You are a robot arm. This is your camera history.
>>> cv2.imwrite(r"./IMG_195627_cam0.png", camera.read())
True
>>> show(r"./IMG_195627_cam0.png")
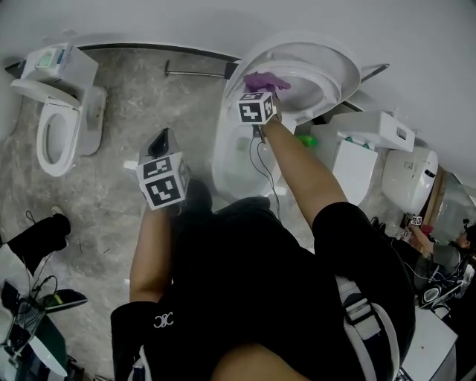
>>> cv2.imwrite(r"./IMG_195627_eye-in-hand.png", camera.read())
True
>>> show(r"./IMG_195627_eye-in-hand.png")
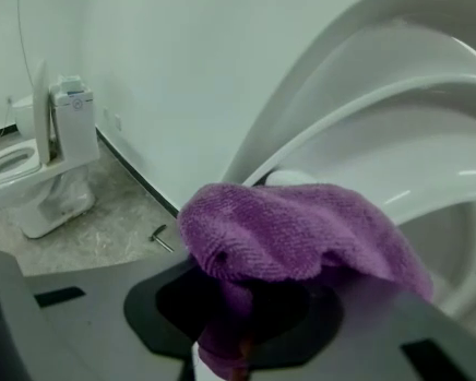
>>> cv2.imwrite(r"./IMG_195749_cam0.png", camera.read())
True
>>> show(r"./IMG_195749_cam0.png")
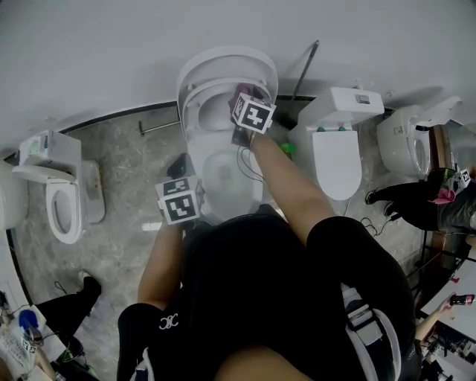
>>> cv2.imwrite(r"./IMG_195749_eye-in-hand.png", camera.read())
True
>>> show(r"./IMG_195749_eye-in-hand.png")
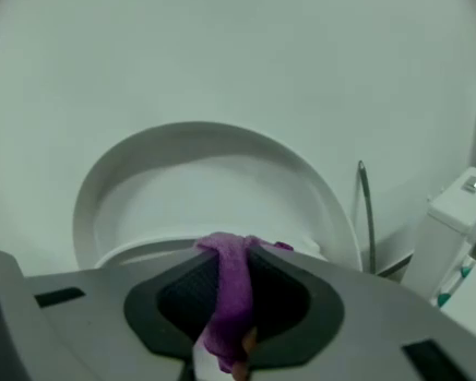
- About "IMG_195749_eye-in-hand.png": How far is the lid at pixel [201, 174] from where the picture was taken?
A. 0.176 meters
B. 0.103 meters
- A.
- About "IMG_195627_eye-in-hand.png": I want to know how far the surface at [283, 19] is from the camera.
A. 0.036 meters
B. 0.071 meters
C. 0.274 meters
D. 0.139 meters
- C.
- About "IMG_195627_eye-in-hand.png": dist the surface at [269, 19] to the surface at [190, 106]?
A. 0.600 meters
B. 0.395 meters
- B.
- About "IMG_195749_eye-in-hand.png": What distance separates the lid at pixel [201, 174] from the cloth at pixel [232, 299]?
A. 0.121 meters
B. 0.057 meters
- A.
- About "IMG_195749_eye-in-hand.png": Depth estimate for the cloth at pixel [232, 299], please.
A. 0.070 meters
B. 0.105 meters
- B.
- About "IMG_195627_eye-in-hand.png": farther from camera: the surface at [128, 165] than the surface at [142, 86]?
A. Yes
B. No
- A.
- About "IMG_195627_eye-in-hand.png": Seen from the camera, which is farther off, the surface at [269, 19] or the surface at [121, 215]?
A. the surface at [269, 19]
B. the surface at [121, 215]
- B.
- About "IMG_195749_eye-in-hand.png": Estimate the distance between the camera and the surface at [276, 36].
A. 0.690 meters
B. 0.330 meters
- B.
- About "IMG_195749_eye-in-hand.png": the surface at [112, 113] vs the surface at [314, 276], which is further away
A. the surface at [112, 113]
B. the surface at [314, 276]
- A.
